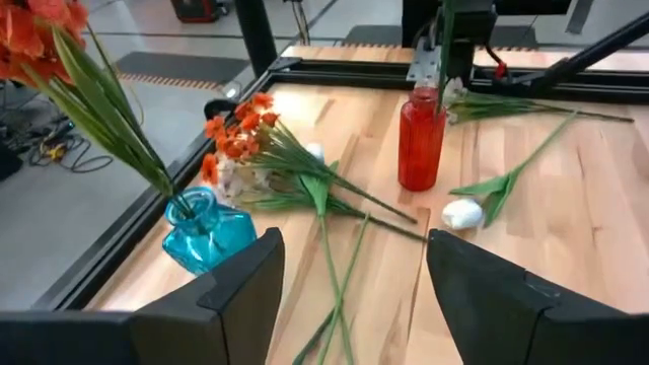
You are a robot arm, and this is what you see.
**Question:** Looking at this photo, would you say the spot at 388,266 is nearer to the camera than the spot at 122,66? Reply YES or NO.
**Answer:** YES

**Question:** For this image, is the spot at 210,165 less than 10 inches away from the camera? Reply YES or NO.
**Answer:** NO

**Question:** Estimate the distance between the camera and the spot at 382,118. Use a full sentence.
**Answer:** From where the picture was taken, the spot at 382,118 is about 22.4 inches away.

**Question:** Measure the spot at 304,321 to the spot at 422,32, straight line. Use a full sentence.
**Answer:** As the crow flies, the spot at 304,321 to the spot at 422,32 is 24.7 inches.

**Question:** Which one's nearer, the spot at 422,32 or the spot at 2,233? Use a full sentence.
**Answer:** Looking at the spot at 422,32 and the spot at 2,233, what sits nearer the lens is the spot at 422,32.

**Question:** Can you tell how far the spot at 304,321 is from the camera? Use a full sentence.
**Answer:** The spot at 304,321 is at a depth of 13.2 inches.

